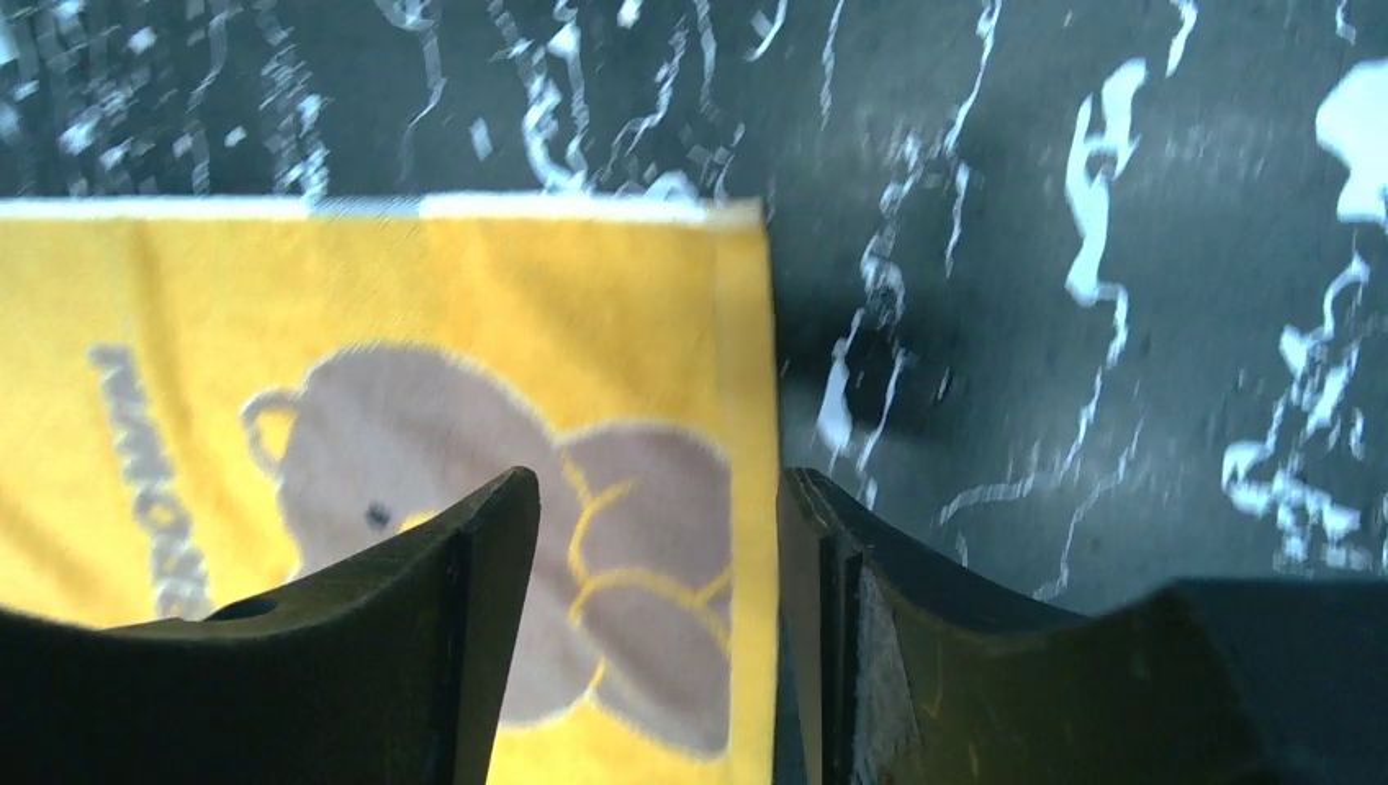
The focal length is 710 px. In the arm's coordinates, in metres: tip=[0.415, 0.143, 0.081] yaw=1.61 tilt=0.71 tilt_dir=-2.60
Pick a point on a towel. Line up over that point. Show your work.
Towel: at (287, 363)
Going straight down, the gripper lands at: (746, 404)
Gap right in the picture ~ -0.180 m
Gap up in the picture ~ -0.002 m
Picture right, in the arm's axes = (cos(yaw), sin(yaw)) = (cos(1.61), sin(1.61)) = (-0.039, 0.999)
Picture up, in the arm's axes = (-sin(yaw), cos(yaw)) = (-0.999, -0.039)
Move = gap right * picture right + gap up * picture up = -0.180 * (-0.039, 0.999) + (-0.002) * (-0.999, -0.039) = (0.009, -0.180) m
Target = tip + move = (0.415, 0.143) + (0.009, -0.180) = (0.424, -0.037) m
Distance to move = sqrt(0.009**2 + (-0.180)**2) = 0.180 m
Lined up to begin with (within 0.02 m)? 0.180 >= 0.02, so no
